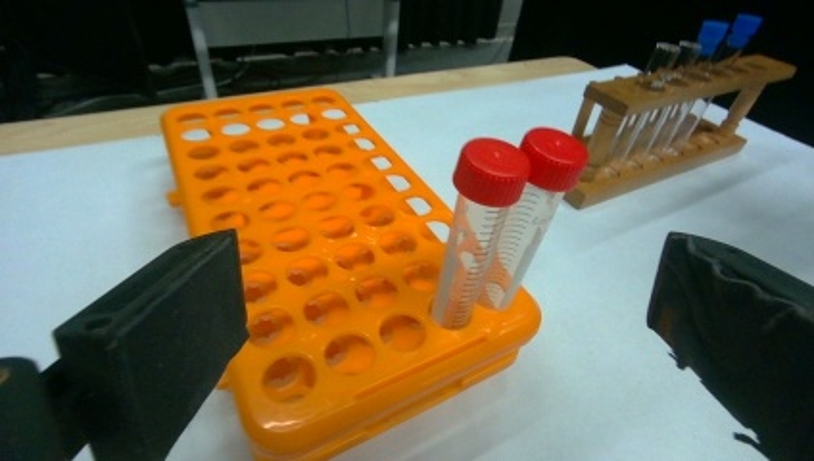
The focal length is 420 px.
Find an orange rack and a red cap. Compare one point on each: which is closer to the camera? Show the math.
Orange rack: pixel (292, 177), depth ≈ 23.4 cm
Red cap: pixel (490, 175), depth ≈ 11.5 cm
Comparison: 11.5 < 23.4
Closer to the camera: red cap
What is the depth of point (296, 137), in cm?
26.3
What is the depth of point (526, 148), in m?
0.13
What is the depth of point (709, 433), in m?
0.19
